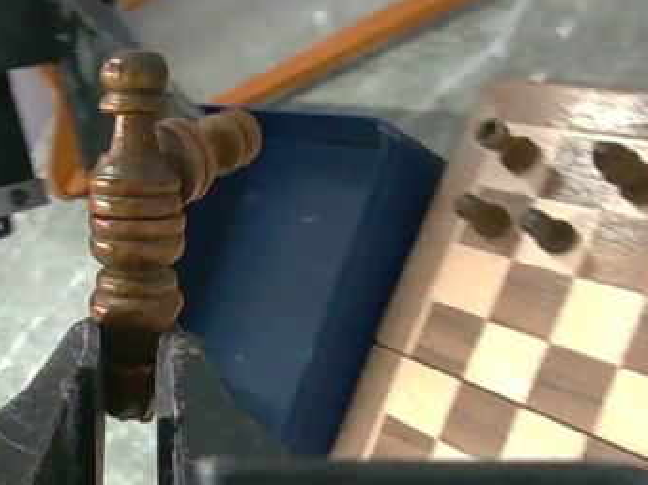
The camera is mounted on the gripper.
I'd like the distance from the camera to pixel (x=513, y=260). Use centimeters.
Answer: Approximately 39.3 cm
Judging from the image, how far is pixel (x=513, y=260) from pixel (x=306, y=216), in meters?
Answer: Approximately 0.161 m
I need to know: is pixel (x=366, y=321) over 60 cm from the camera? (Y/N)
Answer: N
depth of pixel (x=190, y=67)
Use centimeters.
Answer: Approximately 66.1 cm
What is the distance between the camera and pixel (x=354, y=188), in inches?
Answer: Approximately 19.8 in
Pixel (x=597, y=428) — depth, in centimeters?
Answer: Approximately 34.6 cm
